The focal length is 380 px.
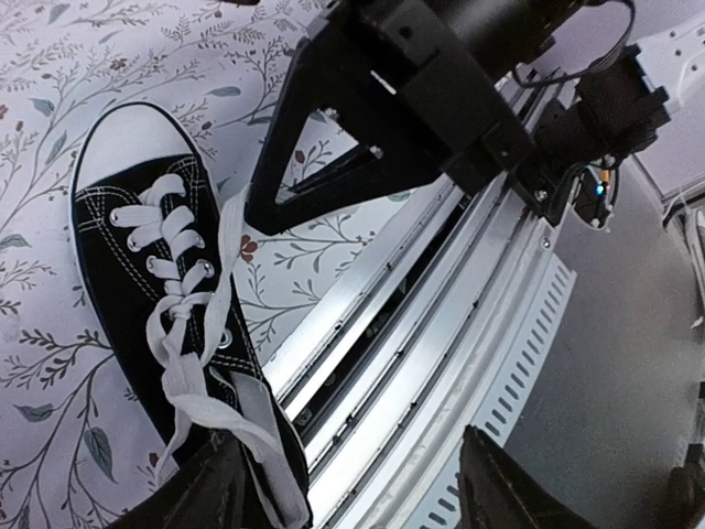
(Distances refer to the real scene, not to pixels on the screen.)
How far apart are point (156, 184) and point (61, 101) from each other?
0.146 m

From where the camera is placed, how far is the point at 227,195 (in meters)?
0.231

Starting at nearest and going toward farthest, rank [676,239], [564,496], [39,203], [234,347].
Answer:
[234,347] → [39,203] → [564,496] → [676,239]

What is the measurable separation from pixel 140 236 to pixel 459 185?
146 millimetres

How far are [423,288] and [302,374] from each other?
0.104m

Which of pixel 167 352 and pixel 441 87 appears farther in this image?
pixel 167 352

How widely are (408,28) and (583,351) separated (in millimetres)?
334

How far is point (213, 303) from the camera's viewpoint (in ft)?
0.494

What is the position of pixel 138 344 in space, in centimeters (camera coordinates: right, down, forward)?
(-10.4, 4.2, 16.2)

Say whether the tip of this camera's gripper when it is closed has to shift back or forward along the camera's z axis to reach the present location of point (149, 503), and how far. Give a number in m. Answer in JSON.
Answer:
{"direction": "back", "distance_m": 0.037}

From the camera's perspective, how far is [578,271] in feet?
1.074

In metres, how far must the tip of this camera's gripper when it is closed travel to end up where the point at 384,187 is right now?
0.092

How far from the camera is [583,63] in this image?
0.445 metres

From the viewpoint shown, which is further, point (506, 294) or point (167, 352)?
point (506, 294)

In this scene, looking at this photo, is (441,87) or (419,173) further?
(419,173)

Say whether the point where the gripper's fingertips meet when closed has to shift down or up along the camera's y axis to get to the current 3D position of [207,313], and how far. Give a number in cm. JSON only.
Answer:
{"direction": "up", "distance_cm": 2.9}

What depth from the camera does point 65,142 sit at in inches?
7.83

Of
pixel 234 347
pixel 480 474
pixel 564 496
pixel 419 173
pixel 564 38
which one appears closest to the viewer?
pixel 480 474

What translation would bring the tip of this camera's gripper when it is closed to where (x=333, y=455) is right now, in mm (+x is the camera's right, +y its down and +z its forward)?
(-10, 66, 111)

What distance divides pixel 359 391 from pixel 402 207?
0.135 m

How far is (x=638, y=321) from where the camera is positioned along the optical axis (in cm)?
35.1

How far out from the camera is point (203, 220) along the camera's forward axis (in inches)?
7.24

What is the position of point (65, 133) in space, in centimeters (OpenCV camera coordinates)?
(-19.8, -8.7, 20.0)

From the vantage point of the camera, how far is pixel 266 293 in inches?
8.71

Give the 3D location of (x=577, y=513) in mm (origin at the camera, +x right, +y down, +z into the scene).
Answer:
(211, 234, 248)

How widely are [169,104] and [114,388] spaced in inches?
7.63

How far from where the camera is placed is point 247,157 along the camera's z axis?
0.243 m
